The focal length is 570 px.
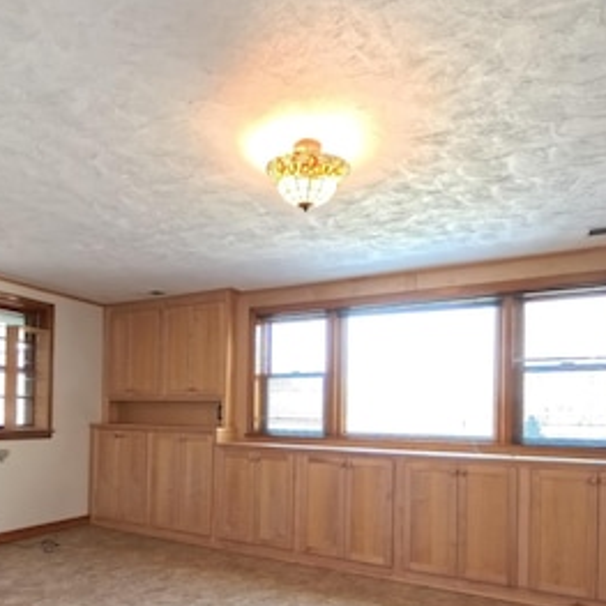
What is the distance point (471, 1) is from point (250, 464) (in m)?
3.91

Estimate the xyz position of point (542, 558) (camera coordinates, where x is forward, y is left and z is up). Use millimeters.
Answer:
(3651, -1580, -1750)

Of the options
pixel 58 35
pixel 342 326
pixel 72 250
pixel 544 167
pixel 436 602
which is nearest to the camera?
pixel 58 35

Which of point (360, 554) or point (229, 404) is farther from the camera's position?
point (229, 404)

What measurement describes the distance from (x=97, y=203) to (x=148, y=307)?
2.68 metres

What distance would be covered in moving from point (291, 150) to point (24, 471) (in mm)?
4234

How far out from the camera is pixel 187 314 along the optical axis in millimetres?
5725

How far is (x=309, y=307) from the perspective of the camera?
209 inches

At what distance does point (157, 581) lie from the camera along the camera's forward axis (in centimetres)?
379

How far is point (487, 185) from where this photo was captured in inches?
127

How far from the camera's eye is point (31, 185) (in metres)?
3.14

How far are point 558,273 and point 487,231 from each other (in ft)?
2.63

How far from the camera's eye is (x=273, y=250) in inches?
170

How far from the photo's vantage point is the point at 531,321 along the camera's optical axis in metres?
4.54

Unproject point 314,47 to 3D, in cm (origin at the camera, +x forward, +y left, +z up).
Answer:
(206, -2, 77)

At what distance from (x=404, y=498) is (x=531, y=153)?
2.52 meters

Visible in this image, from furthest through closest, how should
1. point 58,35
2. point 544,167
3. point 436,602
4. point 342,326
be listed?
point 342,326 > point 436,602 > point 544,167 > point 58,35

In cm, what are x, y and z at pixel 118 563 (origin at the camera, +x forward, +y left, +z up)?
(425, 153, -218)

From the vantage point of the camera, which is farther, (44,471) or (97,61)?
(44,471)

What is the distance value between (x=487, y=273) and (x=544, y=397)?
1.04m

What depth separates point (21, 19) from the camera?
1910mm

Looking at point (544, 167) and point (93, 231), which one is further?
point (93, 231)

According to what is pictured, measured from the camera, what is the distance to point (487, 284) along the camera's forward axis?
181 inches
